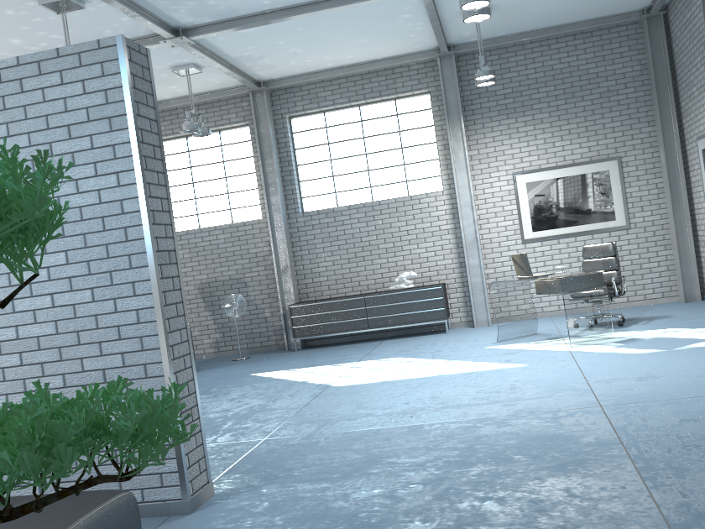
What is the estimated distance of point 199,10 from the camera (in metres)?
7.84

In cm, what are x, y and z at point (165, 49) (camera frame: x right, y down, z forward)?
(-223, -257, 897)

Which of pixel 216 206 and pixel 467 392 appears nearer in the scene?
pixel 467 392

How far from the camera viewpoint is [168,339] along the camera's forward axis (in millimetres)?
3900

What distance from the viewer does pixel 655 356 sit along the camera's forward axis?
6.37 m

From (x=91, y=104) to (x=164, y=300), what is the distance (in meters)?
1.09

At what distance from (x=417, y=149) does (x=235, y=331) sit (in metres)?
3.92

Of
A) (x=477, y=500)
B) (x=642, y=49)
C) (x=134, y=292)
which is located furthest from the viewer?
(x=642, y=49)

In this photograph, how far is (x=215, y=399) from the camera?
7.50m

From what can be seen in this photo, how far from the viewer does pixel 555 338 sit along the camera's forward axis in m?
8.30

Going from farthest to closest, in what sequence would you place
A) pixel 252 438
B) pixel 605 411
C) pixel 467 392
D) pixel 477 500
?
1. pixel 467 392
2. pixel 252 438
3. pixel 605 411
4. pixel 477 500

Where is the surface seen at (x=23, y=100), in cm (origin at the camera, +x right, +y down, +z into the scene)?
(-174, -87, 399)

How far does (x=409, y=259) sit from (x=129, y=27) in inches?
196

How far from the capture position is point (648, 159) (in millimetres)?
10216

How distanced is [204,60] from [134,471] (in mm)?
9168

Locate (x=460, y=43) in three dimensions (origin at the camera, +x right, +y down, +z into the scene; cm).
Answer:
(152, -311, 1043)

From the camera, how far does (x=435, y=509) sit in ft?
11.2

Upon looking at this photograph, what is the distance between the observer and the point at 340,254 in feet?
36.6

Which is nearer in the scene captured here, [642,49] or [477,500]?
[477,500]

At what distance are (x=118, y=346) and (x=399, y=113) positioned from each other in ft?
25.8

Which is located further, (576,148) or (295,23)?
(576,148)

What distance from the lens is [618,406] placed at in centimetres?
480

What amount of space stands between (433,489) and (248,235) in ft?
26.8
